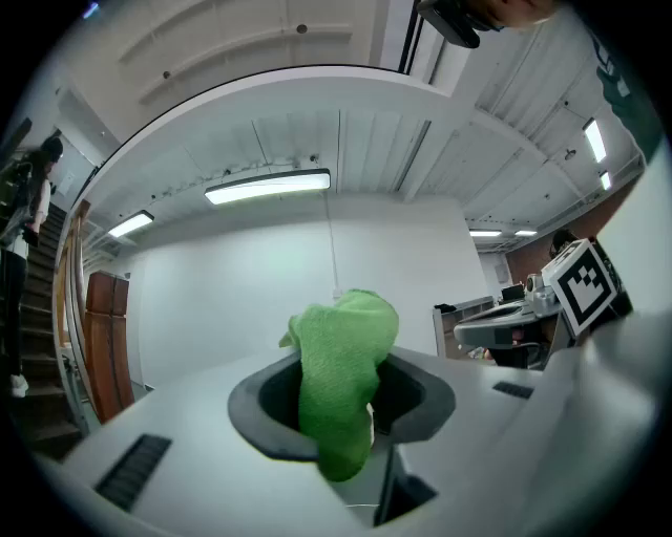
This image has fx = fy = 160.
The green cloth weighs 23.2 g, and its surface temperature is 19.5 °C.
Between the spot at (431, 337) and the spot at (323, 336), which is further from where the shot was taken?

The spot at (431, 337) is the more distant one.

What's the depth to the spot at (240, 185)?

Depth: 42.1 inches.

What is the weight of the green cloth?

The green cloth weighs 23.2 g.

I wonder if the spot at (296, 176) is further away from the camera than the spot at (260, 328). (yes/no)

No

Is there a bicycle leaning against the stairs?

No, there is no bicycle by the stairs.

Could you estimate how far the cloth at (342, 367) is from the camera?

2.9 inches from the camera.

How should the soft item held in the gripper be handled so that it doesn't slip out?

Pinch a thick fold and lift slowly

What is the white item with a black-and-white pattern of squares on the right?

A square fiducial marker

